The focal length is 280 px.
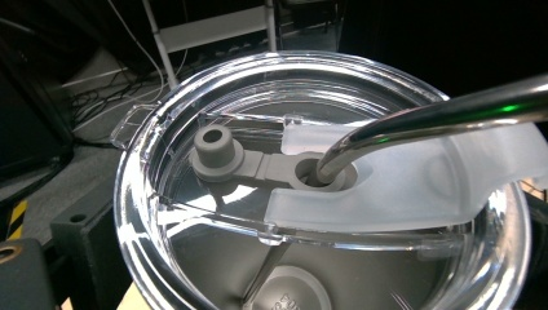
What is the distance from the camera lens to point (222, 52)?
2.25m

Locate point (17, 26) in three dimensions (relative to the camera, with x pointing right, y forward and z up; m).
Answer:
(-1.362, 1.483, 0.684)

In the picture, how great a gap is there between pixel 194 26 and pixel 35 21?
861mm

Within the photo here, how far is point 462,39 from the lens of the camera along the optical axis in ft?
3.38

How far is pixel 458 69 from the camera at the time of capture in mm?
1089

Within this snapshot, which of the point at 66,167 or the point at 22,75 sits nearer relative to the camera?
the point at 22,75

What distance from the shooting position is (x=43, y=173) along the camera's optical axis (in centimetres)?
137.3

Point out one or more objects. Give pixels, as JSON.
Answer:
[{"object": "grey stopper", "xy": [216, 154]}, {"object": "bent metal straw", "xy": [440, 116]}]

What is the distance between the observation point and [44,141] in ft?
4.34

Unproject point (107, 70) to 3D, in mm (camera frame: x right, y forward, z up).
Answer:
(-1197, 2008, 612)

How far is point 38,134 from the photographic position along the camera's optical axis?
1.29 meters

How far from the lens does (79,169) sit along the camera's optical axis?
1.39m

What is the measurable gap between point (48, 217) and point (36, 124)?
430mm

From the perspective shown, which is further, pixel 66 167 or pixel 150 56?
pixel 150 56

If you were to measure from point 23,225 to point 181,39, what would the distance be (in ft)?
4.33

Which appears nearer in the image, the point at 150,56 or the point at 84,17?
the point at 84,17

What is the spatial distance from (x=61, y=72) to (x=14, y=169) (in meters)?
0.82

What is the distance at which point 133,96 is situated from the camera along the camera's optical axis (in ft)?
6.17
